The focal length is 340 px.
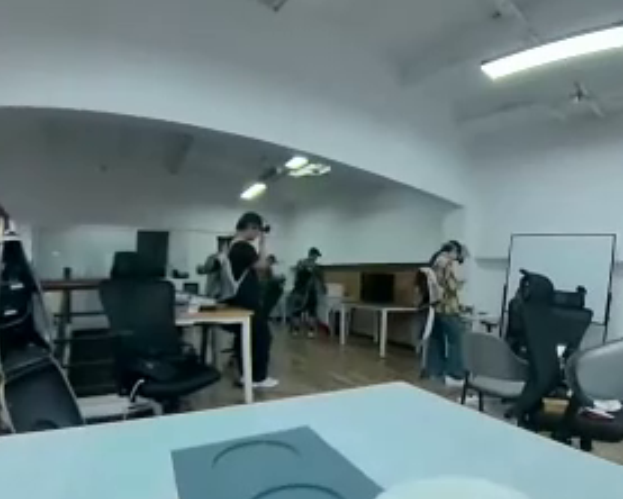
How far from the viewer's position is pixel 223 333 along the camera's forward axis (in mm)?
4073

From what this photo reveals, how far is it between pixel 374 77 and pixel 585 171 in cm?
236.4

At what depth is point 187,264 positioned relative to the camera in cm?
652.4

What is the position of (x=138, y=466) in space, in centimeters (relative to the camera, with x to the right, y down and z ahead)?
(-24.8, 25.7, 39.8)

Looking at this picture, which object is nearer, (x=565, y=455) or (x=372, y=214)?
(x=565, y=455)

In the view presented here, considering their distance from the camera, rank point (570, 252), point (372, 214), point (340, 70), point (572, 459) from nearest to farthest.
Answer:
1. point (572, 459)
2. point (570, 252)
3. point (340, 70)
4. point (372, 214)

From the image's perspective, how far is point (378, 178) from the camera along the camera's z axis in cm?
361.7

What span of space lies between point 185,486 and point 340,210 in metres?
5.699

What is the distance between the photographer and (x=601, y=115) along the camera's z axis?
266.4cm

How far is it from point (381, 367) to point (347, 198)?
301.7 centimetres

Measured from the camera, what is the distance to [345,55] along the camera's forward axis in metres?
3.376

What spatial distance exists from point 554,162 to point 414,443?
3855 millimetres

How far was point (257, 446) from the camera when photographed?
321 millimetres

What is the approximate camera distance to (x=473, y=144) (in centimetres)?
415.2

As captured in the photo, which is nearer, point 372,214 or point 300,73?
point 300,73

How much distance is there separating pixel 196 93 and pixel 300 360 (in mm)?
2913

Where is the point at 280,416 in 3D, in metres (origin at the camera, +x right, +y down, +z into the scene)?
(-0.068, 0.280, 0.559)

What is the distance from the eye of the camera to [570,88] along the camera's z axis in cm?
281.4

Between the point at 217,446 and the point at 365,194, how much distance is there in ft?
18.514

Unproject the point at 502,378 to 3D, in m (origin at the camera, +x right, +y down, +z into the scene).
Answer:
(1.046, 0.698, 1.591)

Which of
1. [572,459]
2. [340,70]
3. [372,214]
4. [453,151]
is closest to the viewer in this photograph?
[572,459]

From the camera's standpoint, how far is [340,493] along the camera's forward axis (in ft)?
0.745

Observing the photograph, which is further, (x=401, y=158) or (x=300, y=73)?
(x=401, y=158)
